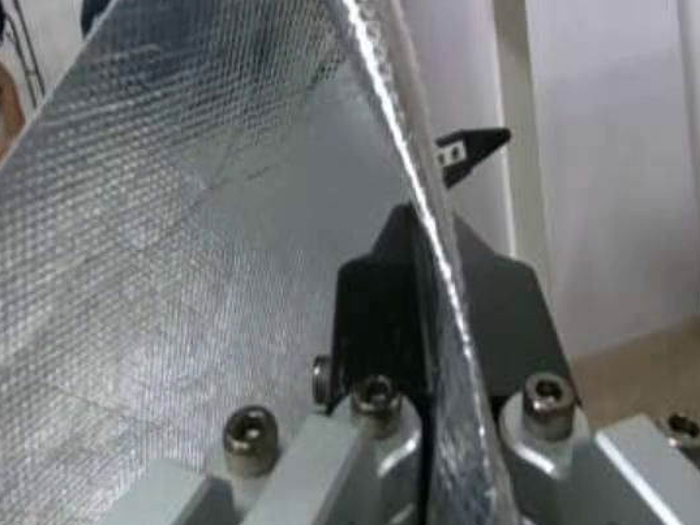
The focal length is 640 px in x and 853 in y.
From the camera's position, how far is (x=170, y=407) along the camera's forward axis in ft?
0.57

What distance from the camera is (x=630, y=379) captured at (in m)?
1.30

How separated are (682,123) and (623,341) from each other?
0.39 m

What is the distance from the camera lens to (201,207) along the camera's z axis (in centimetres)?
17.2

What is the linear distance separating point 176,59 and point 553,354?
10.6cm

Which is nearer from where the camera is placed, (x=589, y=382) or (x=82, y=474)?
(x=82, y=474)

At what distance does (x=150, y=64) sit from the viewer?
0.513 feet

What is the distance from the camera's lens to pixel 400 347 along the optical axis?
106mm

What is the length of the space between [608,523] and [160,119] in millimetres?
126

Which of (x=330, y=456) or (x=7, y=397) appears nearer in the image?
(x=330, y=456)

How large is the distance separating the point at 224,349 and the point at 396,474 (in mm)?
95

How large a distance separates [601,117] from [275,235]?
4.243ft

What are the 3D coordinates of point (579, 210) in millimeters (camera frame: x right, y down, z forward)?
(500, -84, 1360)

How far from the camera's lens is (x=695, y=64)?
1.31m

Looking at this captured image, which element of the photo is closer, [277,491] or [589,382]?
[277,491]

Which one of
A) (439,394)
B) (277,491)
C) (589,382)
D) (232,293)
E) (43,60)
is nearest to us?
(277,491)

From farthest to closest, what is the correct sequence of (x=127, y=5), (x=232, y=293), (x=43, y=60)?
(x=43, y=60)
(x=232, y=293)
(x=127, y=5)

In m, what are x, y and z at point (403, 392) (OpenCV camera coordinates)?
(0.008, 0.015, 0.099)

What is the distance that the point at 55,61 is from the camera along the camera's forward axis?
3235 mm

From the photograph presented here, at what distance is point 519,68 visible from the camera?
855mm

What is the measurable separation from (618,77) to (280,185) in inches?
51.40

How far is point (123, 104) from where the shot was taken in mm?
158

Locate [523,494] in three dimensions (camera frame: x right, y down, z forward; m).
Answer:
(0.025, 0.025, 0.092)
